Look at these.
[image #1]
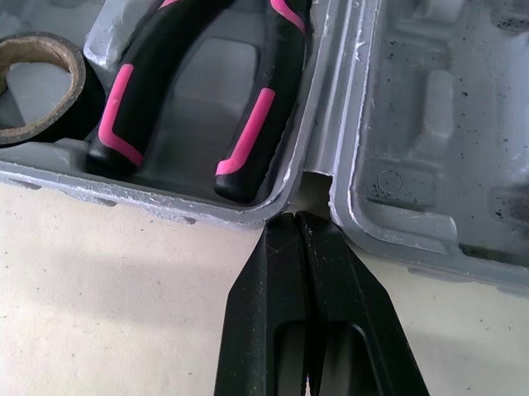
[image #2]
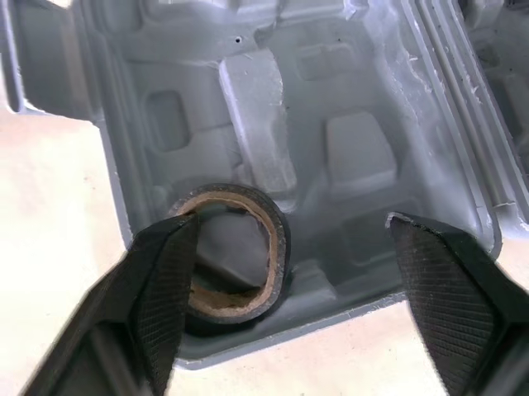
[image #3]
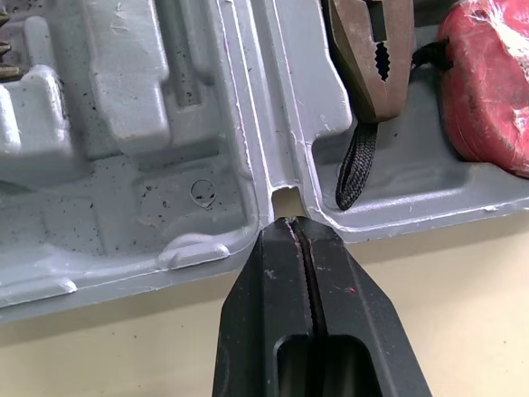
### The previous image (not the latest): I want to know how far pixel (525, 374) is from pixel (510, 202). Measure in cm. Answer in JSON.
{"answer_cm": 7.4}

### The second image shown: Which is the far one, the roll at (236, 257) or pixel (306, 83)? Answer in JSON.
{"answer": "pixel (306, 83)"}

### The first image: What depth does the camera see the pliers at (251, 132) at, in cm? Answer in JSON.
{"answer_cm": 8.7}

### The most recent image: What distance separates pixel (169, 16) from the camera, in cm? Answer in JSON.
{"answer_cm": 10.0}

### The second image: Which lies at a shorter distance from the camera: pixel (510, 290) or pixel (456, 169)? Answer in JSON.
{"answer": "pixel (510, 290)"}

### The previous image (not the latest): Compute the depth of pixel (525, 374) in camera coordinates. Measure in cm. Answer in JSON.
{"answer_cm": 5.7}

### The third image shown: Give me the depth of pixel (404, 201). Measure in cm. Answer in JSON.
{"answer_cm": 10.4}

